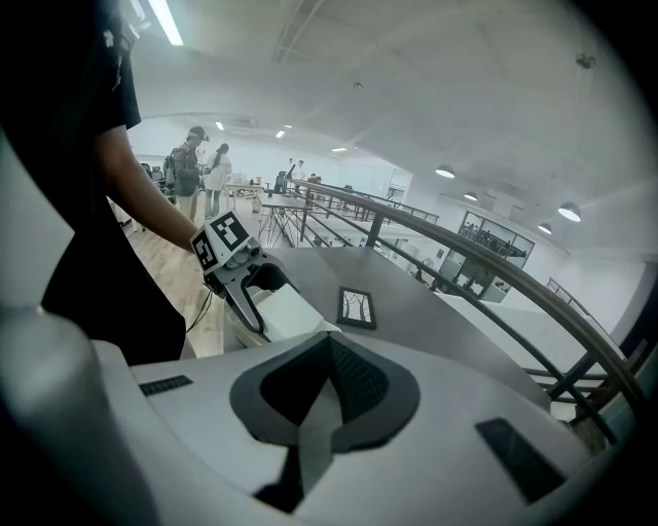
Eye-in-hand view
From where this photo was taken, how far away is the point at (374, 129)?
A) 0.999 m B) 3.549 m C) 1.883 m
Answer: B
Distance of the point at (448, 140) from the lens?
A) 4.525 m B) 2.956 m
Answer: B
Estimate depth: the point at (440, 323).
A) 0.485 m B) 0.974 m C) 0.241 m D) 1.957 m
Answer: A
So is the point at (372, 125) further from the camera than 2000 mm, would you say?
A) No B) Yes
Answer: B
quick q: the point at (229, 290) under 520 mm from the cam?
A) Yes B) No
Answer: A
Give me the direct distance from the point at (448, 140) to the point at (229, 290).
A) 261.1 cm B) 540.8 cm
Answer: B
